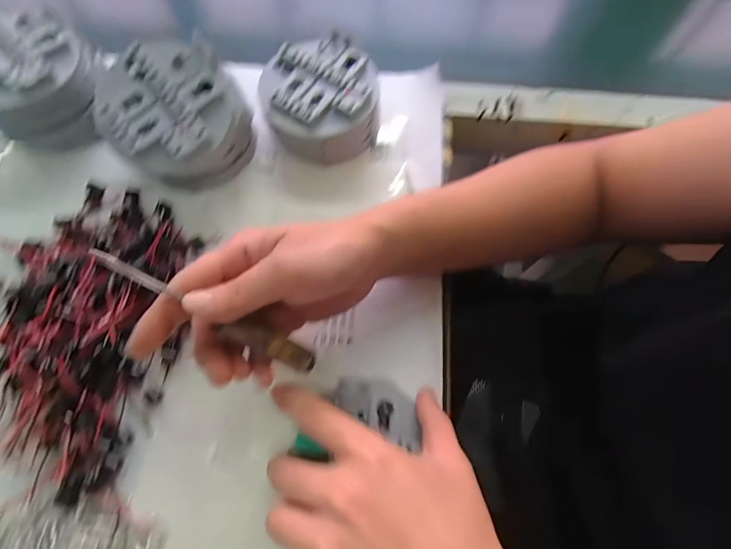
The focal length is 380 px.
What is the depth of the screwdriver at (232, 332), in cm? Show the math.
Opposite edges: (87, 251), (315, 356)
Actual size across the line of sight ≈ 15.3 cm
Apparent size = sqrt((315 - 87)^2 + (356 - 251)^2) = 251 px
Distance = focal length * actual size / apparent size = 380 * 15.3 / 251 = 23.2 cm
